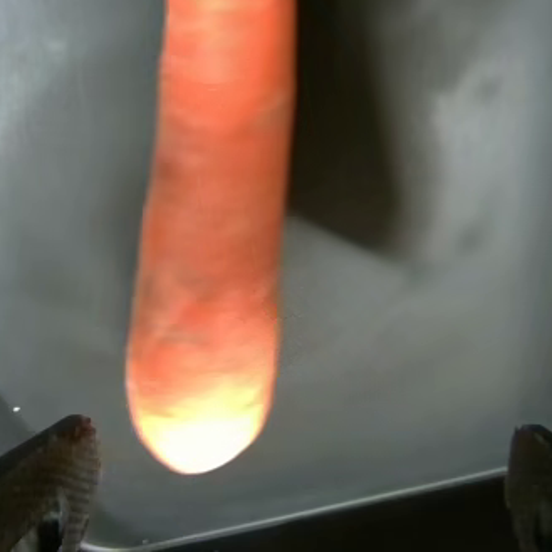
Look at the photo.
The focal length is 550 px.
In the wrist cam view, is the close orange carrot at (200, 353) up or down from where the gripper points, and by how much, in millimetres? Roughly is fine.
Jog 17 mm up.
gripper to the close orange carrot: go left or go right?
Left, no doubt.
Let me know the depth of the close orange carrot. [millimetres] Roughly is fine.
Approximately 91 mm.
